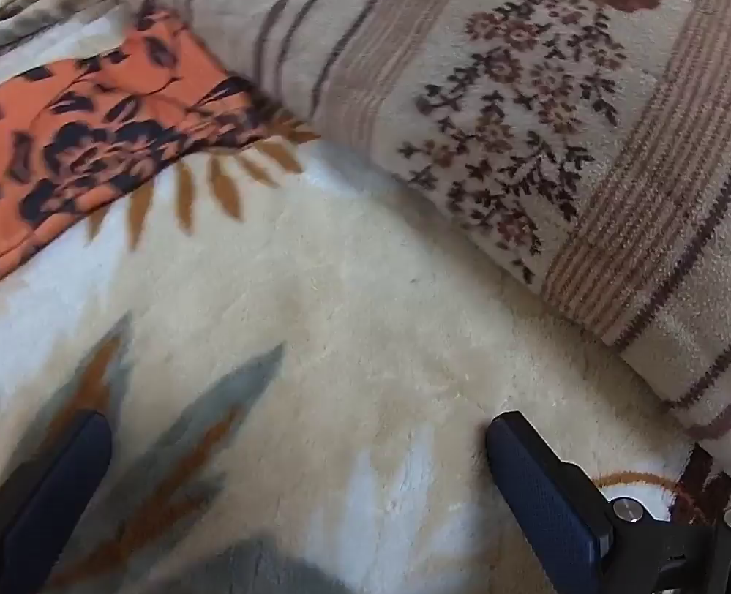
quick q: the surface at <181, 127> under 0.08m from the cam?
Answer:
no
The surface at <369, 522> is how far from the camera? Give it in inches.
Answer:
4.2in
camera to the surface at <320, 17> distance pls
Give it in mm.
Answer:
151mm
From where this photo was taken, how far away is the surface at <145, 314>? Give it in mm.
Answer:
134mm
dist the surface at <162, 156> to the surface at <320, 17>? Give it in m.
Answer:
0.090m
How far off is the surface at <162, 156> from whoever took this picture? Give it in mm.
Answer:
175mm
